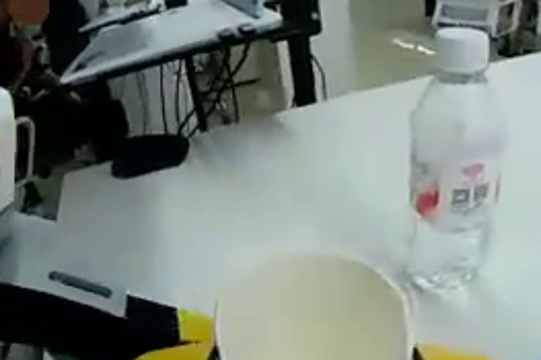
Treated as a south-up map, would the bottle at pixel (455,122) lie to the south of the paper cup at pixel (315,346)?
=> yes
In a nearest-first ordering of the bottle at pixel (455,122) and the paper cup by distance from the camera, would placing the paper cup first be correct or wrong?
=> correct
A person facing toward the camera: which side of the bottle at pixel (455,122) is the paper cup on for them, right or left?
=> right
Cropping in from just one edge, from which edge, bottom or top, would the bottle at pixel (455,122) survive longer than the paper cup?
=> bottom
From which side of the photo should a sideways-moving cover start so that the paper cup stays visible longer than the bottle at pixel (455,122), left or right?
=> right
